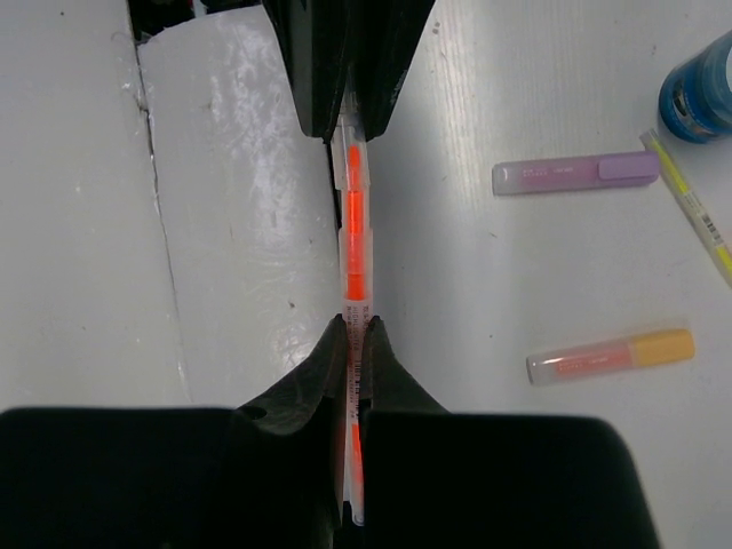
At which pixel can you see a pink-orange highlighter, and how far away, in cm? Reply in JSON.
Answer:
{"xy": [609, 353], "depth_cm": 33.6}

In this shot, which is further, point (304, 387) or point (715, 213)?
point (715, 213)

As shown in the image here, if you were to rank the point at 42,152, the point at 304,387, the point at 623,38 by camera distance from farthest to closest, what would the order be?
1. the point at 42,152
2. the point at 623,38
3. the point at 304,387

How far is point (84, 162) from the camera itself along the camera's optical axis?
378mm

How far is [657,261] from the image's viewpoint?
33.9 cm

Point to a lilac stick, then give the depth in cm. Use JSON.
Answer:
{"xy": [578, 172], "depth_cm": 33.1}

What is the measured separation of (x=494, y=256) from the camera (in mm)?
351

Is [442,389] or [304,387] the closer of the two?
[304,387]

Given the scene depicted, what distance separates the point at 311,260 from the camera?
362 mm

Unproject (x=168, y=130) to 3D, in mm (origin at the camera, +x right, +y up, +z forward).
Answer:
(-170, 115, 366)

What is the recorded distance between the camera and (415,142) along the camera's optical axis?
0.349m

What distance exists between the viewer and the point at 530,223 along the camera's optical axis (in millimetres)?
346

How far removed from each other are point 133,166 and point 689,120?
425 millimetres

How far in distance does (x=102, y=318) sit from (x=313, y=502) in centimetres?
40.4

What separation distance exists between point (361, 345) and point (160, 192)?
323mm

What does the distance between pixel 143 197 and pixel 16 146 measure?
12.2cm

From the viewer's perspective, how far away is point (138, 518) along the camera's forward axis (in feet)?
0.096

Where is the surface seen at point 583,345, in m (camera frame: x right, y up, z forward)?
(0.162, -0.058, 0.349)

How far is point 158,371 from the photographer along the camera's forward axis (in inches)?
15.39
